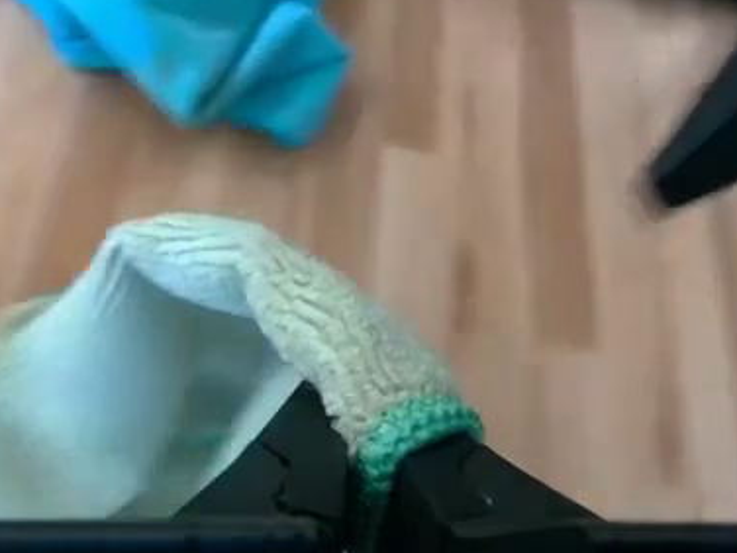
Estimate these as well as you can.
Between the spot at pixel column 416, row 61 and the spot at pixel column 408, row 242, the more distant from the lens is the spot at pixel column 416, row 61.
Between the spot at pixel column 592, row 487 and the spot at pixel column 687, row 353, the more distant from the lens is the spot at pixel column 687, row 353.
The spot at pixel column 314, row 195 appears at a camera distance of 13 inches.
